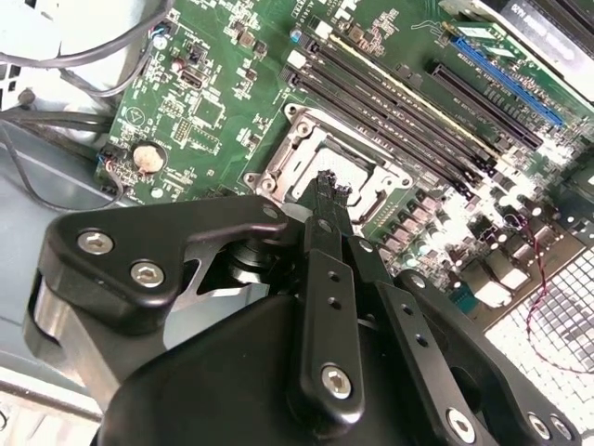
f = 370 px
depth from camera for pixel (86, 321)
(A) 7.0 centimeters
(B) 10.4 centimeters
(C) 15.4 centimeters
(A) 7.0 centimeters
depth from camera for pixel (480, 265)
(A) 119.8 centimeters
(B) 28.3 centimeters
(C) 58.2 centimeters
(B) 28.3 centimeters
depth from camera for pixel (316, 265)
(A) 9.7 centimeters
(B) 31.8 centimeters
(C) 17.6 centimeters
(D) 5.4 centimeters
(A) 9.7 centimeters
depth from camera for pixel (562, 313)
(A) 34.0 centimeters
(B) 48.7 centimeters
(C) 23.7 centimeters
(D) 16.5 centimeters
(C) 23.7 centimeters
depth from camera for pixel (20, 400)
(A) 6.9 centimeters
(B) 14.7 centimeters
(B) 14.7 centimeters
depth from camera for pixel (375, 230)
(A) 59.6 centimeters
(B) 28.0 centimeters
(B) 28.0 centimeters
